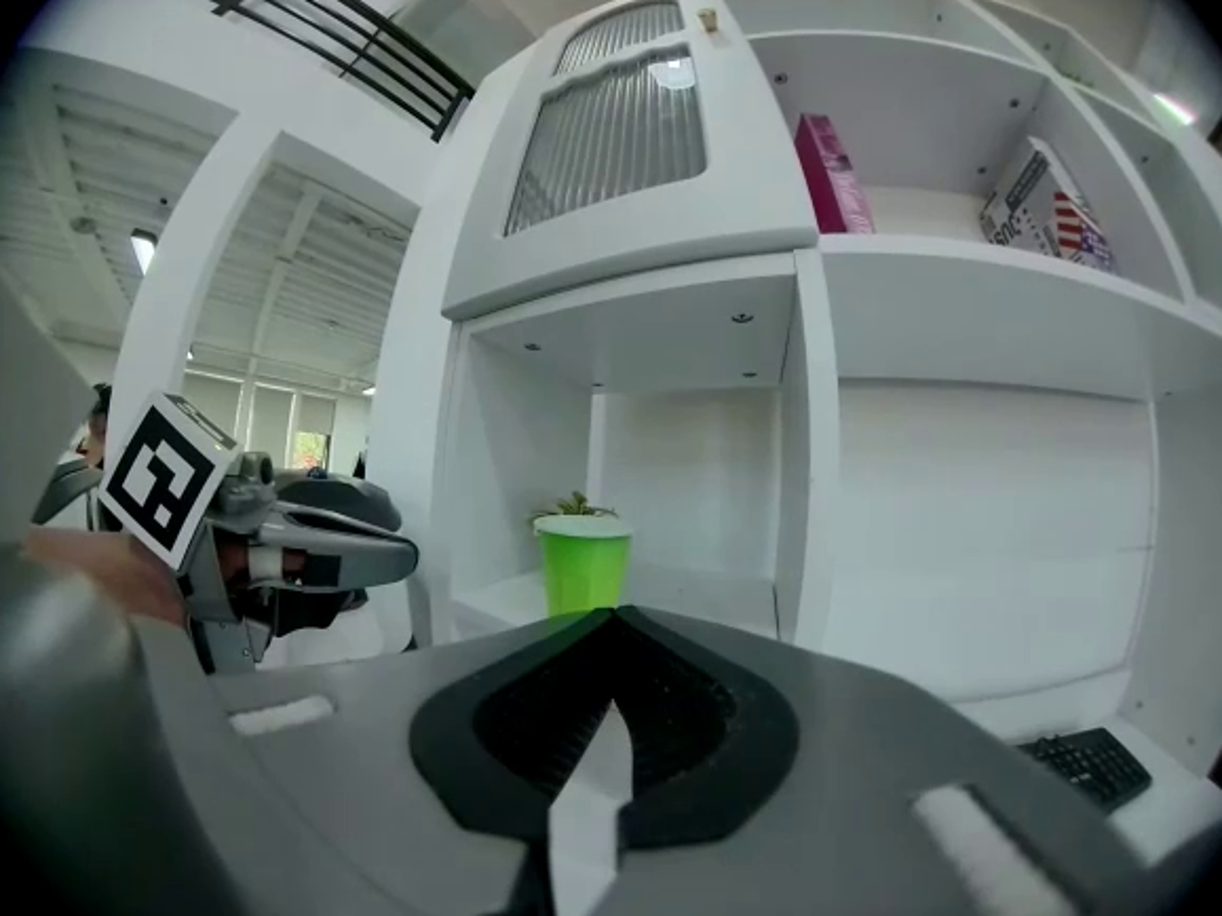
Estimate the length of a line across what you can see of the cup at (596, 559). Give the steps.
Actual size: about 5.5 cm
Endpoints: (545, 566), (627, 555)
Apparent size = sqrt((627 - 545)^2 + (566 - 555)^2) = 83 px
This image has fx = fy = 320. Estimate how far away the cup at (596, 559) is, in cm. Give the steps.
Distance = focal length * actual size / apparent size = 320 * 5.5 / 83 = 21.2 cm
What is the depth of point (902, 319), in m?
0.190
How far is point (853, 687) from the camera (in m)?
0.054
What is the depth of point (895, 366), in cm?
27.4
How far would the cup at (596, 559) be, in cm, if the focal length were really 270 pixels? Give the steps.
Distance = focal length * actual size / apparent size = 270 * 5.5 / 83 = 17.9 cm
